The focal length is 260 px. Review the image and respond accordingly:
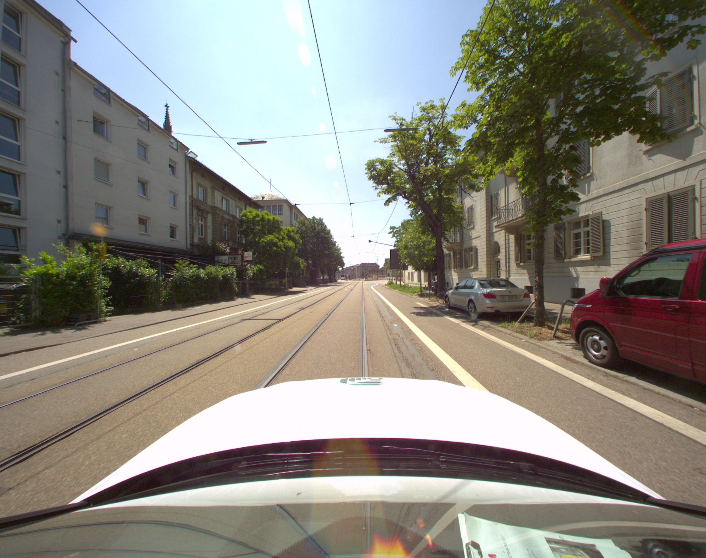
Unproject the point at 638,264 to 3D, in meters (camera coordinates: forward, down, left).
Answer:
(3.85, -0.19, -4.09)

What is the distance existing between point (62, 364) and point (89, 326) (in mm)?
6328

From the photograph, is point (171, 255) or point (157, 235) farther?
point (171, 255)

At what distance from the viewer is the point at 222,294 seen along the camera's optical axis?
67.1 ft

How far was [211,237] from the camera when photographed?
98.0 feet

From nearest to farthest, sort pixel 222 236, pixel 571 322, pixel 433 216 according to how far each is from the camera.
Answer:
pixel 571 322 → pixel 433 216 → pixel 222 236

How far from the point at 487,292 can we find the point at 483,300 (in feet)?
1.06

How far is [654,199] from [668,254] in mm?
7318

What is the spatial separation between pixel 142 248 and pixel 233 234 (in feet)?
47.5

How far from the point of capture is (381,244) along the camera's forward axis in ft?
115

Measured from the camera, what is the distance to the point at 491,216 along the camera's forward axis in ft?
61.4

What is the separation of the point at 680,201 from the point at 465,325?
7.01 m

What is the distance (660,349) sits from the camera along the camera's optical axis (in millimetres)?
3485

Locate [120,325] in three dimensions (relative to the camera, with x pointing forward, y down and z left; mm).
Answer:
(10273, 1829, 9249)

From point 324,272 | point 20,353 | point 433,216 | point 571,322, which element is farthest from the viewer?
point 324,272

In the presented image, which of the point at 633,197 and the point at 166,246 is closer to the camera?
the point at 633,197

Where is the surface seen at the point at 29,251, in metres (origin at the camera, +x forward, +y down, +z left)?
(13.36, -1.31, 16.60)

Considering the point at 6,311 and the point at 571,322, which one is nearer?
the point at 571,322

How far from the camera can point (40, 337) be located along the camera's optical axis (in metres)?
8.05

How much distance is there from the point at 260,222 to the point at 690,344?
33.7 meters

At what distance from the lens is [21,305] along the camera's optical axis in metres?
9.22

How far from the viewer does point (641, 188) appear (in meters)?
8.72

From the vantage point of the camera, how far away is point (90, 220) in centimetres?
1636
